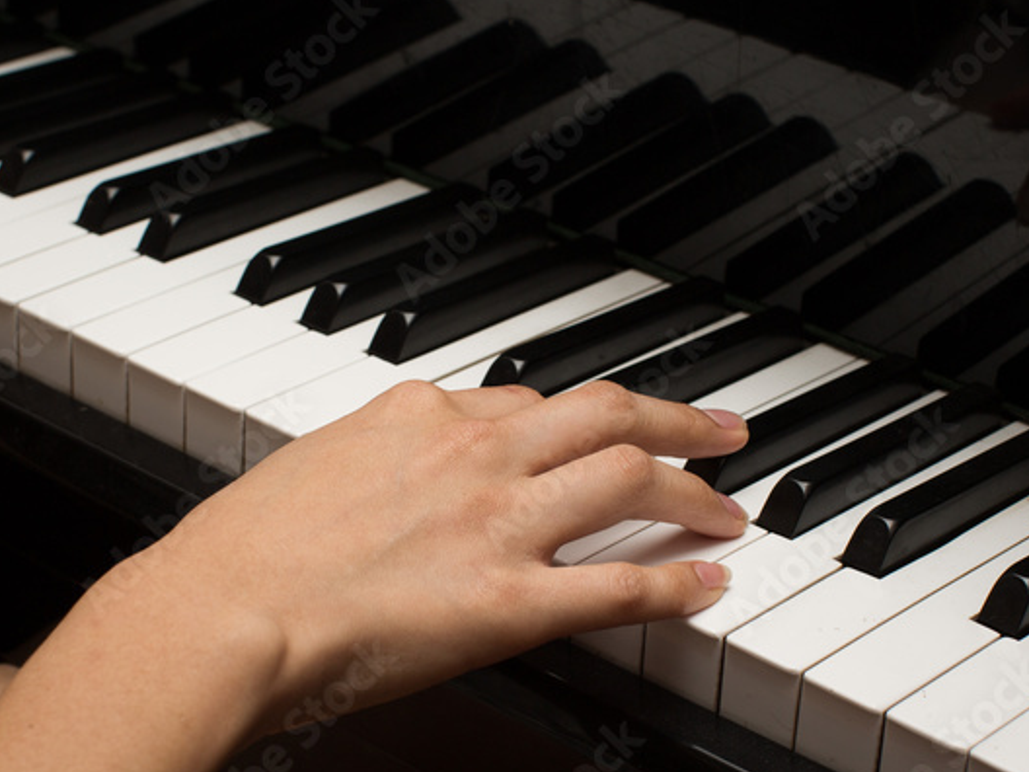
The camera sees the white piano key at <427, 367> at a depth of 81 cm.
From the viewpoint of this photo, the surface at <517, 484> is 71 cm away.
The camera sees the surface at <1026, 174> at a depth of 77 cm.
